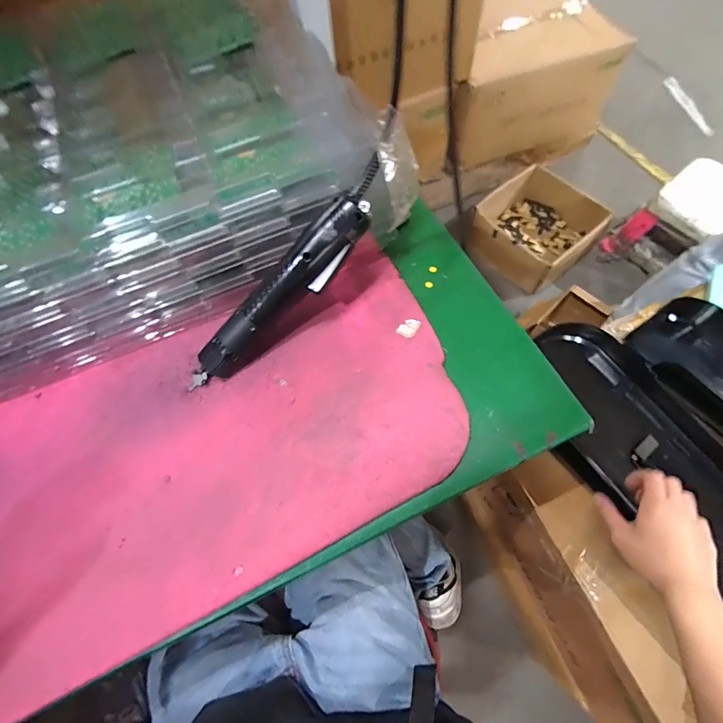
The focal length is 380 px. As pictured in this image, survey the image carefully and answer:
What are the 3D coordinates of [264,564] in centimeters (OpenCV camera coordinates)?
(-7.4, 15.6, 28.9)

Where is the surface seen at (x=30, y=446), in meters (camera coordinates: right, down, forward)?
(-0.299, 0.077, 0.339)

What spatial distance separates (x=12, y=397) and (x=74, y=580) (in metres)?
0.186

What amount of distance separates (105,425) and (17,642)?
0.163 metres

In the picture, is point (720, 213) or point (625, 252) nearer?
point (720, 213)

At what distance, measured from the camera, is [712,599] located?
34.7 centimetres

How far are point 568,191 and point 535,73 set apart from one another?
1.243 feet

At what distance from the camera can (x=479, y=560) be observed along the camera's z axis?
3.273ft

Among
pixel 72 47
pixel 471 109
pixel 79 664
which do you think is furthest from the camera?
pixel 471 109

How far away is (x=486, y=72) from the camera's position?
1.129 metres

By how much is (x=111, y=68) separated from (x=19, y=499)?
44.7 centimetres

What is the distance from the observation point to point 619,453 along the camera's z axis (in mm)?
514

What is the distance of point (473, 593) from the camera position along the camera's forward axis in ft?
2.986

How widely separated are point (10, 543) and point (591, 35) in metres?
1.676

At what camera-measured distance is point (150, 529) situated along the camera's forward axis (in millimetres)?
303

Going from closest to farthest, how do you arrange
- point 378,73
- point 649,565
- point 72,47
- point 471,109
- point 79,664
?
point 79,664
point 649,565
point 72,47
point 378,73
point 471,109

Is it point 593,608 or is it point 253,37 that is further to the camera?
point 593,608

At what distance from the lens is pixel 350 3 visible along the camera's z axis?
0.818m

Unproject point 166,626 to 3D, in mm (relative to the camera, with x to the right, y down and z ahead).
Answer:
(-144, 196, 277)

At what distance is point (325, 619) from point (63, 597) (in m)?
0.264

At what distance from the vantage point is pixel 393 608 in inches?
17.63

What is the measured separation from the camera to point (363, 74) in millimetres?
932

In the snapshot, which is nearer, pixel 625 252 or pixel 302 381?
pixel 302 381
